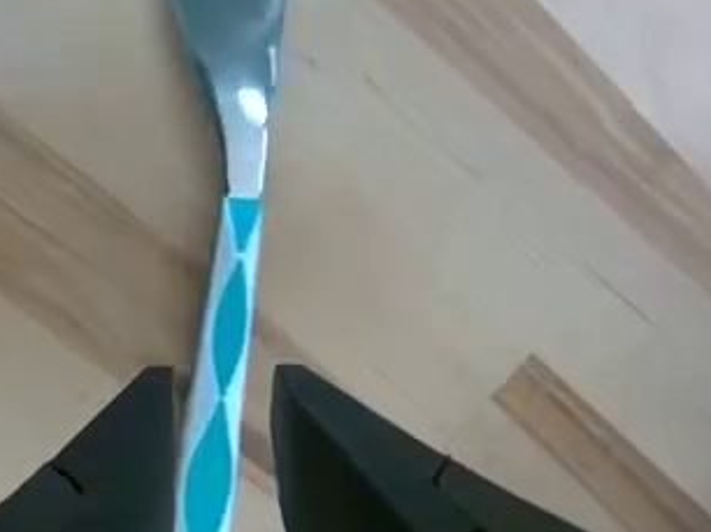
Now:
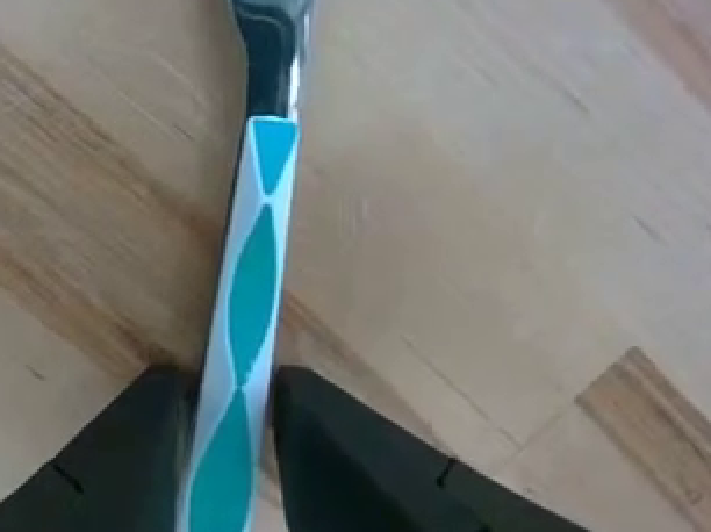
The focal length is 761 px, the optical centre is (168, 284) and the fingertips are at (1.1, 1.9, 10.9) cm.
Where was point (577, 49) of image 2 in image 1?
[473, 137]
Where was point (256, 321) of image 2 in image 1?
[233, 347]
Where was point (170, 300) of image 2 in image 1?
[174, 331]
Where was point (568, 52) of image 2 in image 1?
[466, 139]
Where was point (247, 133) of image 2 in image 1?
[224, 208]
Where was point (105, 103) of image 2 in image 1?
[123, 184]
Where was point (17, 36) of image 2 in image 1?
[61, 141]
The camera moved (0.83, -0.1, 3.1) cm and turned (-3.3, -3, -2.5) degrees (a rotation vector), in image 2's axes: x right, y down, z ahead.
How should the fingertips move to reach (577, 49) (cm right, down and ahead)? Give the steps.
Match in image 1: (473, 137)
Lens distortion: small
With the camera's turn undone = (473, 137) rotated by (3.3, 3, 2.5) degrees = (532, 102)
Shift in y = 102 - 49 = 53 px
Pixels from centre = 102 - 284 = -182 px
Depth = (focal length × move down - pixels from centre × move ahead) / shift = (761 × (-0.1) - (-182) × 3.1) / 53 = (-76.1 - (-564.2)) / 53 = 488.1 / 53 = 9.2 cm
Right of the camera = (x - centre x) × depth / focal length = (577 - 168) × 9.2 / 761 = 4.9 cm
Down from the camera = (y - centre y) × depth / focal length = (49 - 284) × 9.2 / 761 = -2.8 cm
Offset = (right, down, depth) - fingertips = (4.9, -2.8, 9.2) - (1.1, 1.9, 10.9) = (3.8, -4.7, -1.7) cm
Would the fingertips close on that exact spot? no
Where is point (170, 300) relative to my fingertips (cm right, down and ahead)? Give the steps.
Match in image 1: (174, 331)
Lens distortion: small
With the camera's turn undone = (174, 331) rotated by (3.3, 3, 2.5) degrees = (213, 288)
Shift in x = 213 - 170 = 43 px
Pixels from centre = 213 - 168 = 45 px
Depth = (focal length × move right - pixels from centre × move ahead) / shift = (761 × 0.83 - 45 × 3.1) / 43 = (631.63 - 139.5) / 43 = 492.13 / 43 = 11.4 cm
Right of the camera = (x - centre x) × depth / focal length = (170 - 168) × 11.4 / 761 = 0.0 cm
Down from the camera = (y - centre y) × depth / focal length = (300 - 284) × 11.4 / 761 = 0.2 cm
Offset = (right, down, depth) - fingertips = (0.0, 0.2, 11.4) - (1.1, 1.9, 10.9) = (-1.1, -1.7, 0.5) cm
Would the fingertips close on that exact spot? maybe
